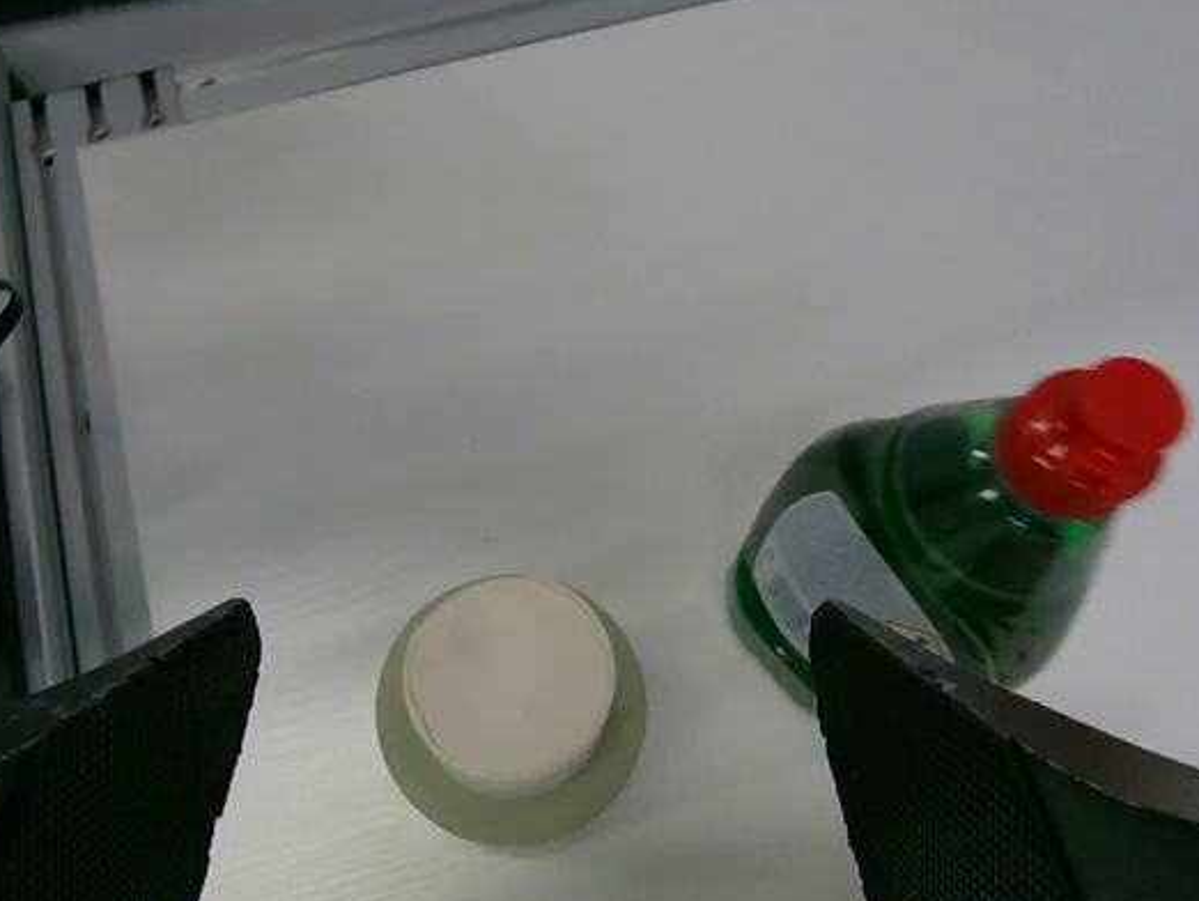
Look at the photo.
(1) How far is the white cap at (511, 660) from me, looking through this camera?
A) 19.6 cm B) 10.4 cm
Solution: A
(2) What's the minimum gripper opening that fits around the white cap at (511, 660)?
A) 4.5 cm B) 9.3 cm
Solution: A
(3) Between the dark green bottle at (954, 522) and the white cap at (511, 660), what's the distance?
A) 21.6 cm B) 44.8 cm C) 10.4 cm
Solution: C
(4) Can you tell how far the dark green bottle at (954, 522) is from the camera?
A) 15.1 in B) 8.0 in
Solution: B
